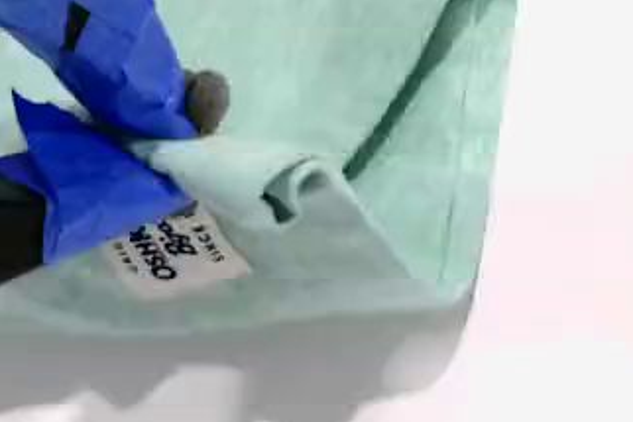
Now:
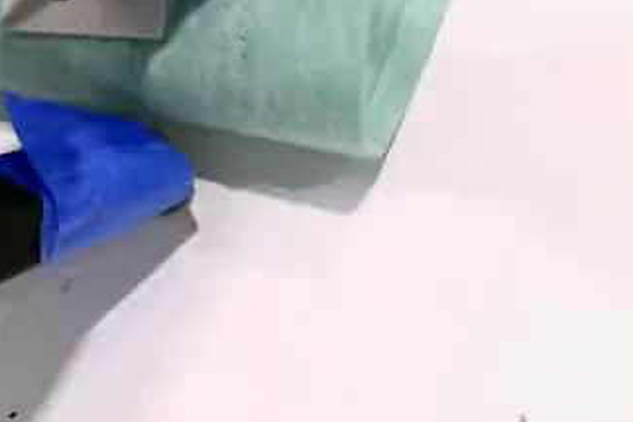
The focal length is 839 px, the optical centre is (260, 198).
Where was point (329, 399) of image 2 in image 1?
out of view
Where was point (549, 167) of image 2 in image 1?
[610, 208]
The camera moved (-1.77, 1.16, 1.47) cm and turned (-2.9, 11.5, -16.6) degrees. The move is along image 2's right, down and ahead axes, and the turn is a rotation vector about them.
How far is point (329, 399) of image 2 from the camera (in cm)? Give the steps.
In image 1: out of view, so can't triangulate
Estimated depth ≈ 12.0 cm
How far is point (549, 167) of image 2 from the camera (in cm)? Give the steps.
In image 1: (610, 208)
Lens distortion: small
With the camera's turn undone = (610, 208) rotated by (2.9, -11.5, 16.6) degrees = (417, 237)
Shift in x = 417 - 549 = -132 px
Pixels from centre = 417 - 260 = 157 px
Depth = (focal length · move right - pixels from centre · move ahead) / shift = (839 · (-1.77) - 157 · 1.47) / (-132) = (-1485.03 - 230.79) / (-132) = -1715.82 / (-132) = 13.0 cm
